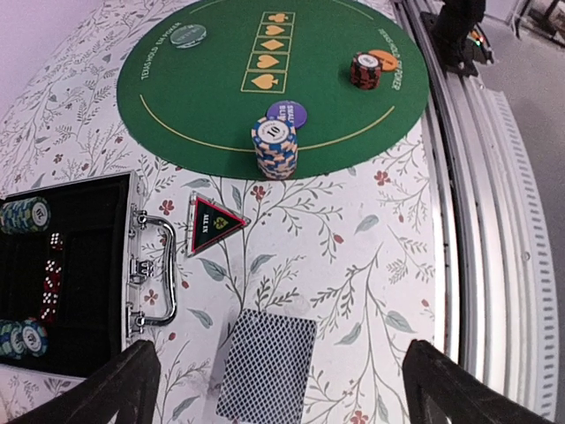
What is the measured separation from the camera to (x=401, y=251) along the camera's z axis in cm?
27.2

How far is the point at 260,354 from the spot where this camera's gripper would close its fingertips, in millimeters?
132

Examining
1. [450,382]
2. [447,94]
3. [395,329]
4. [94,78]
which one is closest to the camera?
[450,382]

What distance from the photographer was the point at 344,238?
0.914ft

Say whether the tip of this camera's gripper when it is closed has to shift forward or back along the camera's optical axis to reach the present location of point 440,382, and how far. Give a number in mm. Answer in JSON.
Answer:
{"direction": "back", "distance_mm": 27}

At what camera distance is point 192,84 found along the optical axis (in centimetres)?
37.4

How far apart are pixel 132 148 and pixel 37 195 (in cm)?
13.3

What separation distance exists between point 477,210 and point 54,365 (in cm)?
46.7

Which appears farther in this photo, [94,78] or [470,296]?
[94,78]

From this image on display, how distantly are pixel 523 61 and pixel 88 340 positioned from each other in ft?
2.714

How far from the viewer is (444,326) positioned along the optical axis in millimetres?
244

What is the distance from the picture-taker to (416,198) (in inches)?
11.68

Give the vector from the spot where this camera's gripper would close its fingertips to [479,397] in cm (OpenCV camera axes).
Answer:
(4.9, -0.5, -4.1)

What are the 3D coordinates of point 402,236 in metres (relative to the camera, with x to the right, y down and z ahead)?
(0.120, 0.028, 0.278)

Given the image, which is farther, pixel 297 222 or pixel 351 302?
pixel 297 222

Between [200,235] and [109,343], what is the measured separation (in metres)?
0.134

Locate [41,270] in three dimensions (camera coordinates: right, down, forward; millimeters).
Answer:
(-255, 67, 248)

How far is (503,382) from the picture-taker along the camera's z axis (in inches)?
8.11

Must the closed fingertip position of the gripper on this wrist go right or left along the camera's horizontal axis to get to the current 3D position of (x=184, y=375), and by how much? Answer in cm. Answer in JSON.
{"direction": "left", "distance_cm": 8.4}

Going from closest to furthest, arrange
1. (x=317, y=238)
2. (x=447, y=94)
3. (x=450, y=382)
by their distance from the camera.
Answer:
(x=450, y=382) < (x=317, y=238) < (x=447, y=94)

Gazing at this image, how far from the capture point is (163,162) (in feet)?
1.053

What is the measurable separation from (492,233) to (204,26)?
1.726 feet

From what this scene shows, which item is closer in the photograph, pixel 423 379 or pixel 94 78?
pixel 423 379

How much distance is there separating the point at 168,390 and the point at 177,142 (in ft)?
0.857

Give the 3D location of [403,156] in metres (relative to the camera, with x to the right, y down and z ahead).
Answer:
(0.139, -0.058, 0.320)

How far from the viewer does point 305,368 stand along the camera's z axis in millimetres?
199

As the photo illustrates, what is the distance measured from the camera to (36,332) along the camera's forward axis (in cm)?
21.2
